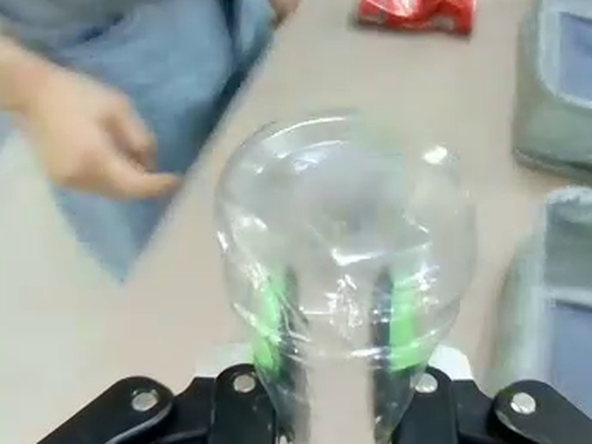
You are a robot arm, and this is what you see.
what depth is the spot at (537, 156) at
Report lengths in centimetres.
Approximately 49 cm.
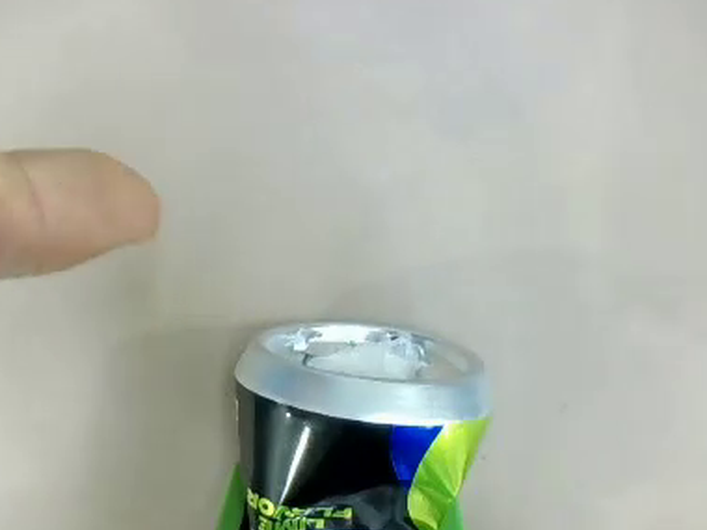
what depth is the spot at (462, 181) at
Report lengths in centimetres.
Approximately 15 cm.
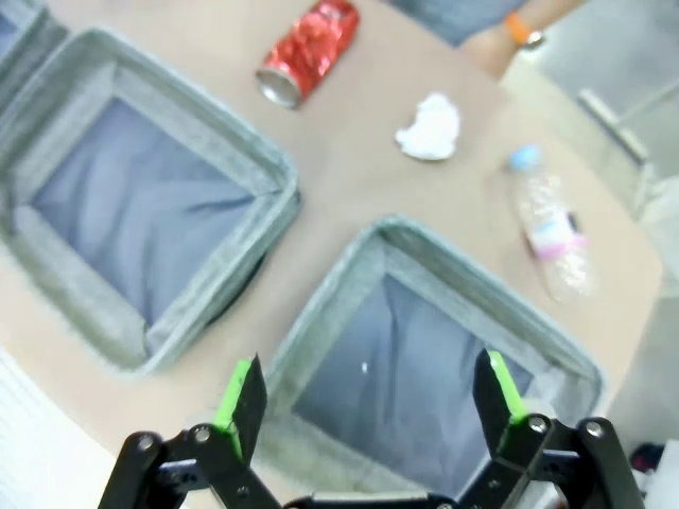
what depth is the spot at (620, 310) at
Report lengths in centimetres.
Approximately 40 cm.
